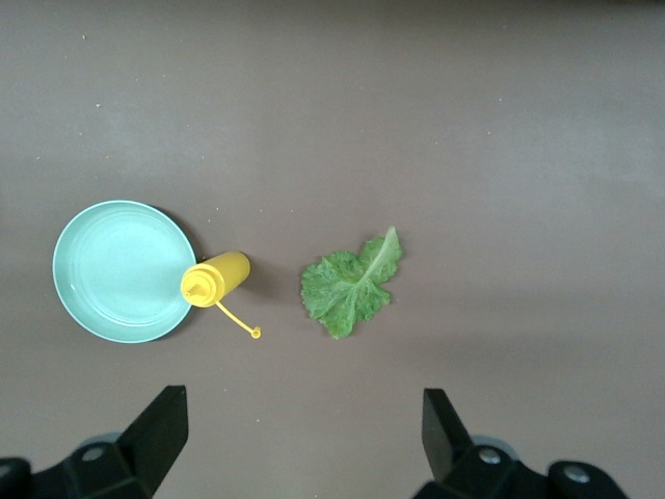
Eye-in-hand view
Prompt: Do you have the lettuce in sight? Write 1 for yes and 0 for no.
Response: 1

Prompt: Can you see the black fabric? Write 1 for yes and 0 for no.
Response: 0

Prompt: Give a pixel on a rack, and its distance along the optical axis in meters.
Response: There isn't a rack in this view.

